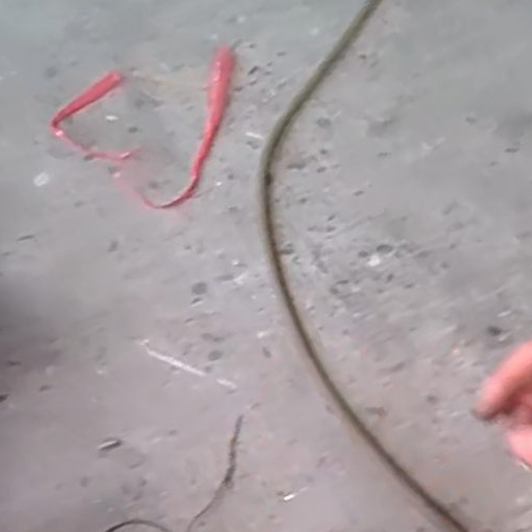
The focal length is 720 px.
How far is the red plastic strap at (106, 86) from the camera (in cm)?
66.1
